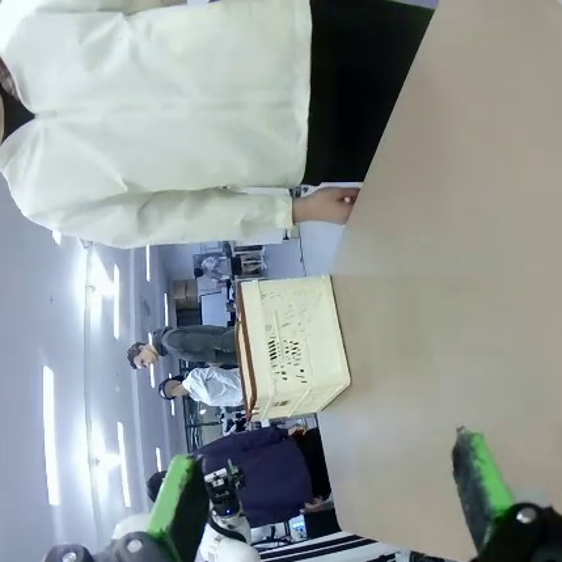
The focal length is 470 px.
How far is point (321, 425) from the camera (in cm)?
130.9
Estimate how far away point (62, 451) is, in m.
3.019
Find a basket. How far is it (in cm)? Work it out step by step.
Pixel: (290, 346)
Edges: (239, 353), (340, 339)
Size in pixels = sqrt((340 - 239)^2 + (353 - 339)^2) = 102 px
True size: about 21.1 cm
Distance = focal length * true size / size in pixels = 470 * 21.1 / 102 = 97.2 cm
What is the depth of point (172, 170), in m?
0.783
